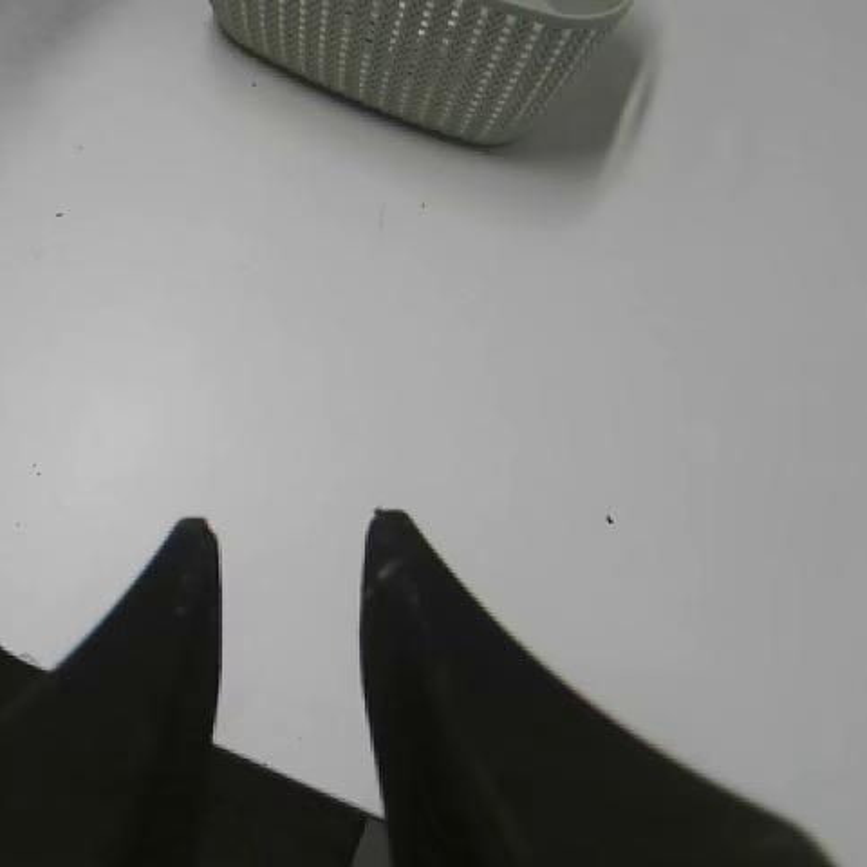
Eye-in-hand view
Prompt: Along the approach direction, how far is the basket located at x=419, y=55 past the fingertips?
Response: About 30.9 cm.

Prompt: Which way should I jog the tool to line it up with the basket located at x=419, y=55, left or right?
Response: Right.

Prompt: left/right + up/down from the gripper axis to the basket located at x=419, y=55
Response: Right 5.9 cm, up 4.9 cm.

